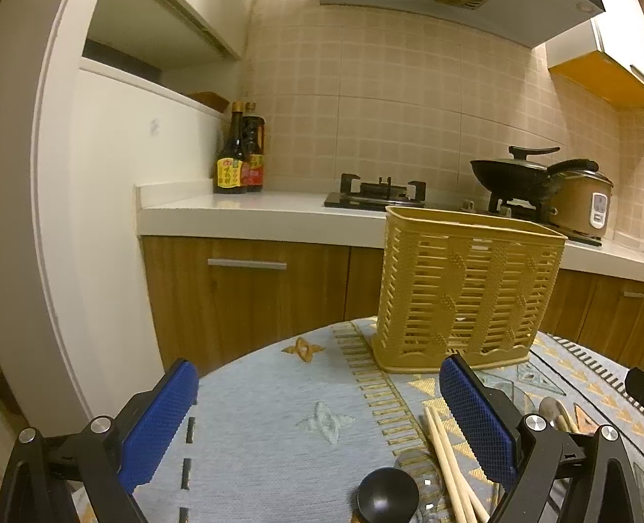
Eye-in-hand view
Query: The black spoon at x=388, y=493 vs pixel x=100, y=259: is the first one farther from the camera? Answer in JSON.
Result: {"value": false}
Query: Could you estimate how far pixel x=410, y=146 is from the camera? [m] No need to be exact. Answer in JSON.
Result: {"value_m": 0.99}
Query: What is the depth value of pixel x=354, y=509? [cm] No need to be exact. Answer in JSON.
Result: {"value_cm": 14}
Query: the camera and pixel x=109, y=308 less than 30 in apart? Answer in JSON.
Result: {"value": true}
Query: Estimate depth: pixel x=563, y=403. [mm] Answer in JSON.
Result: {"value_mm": 203}
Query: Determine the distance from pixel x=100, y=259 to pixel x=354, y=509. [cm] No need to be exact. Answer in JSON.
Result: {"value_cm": 48}
